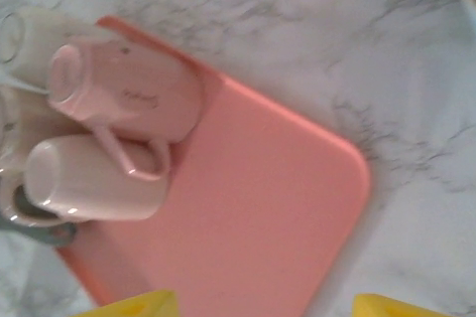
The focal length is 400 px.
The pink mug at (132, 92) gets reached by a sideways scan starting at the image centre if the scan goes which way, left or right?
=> left
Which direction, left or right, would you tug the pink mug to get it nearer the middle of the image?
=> right
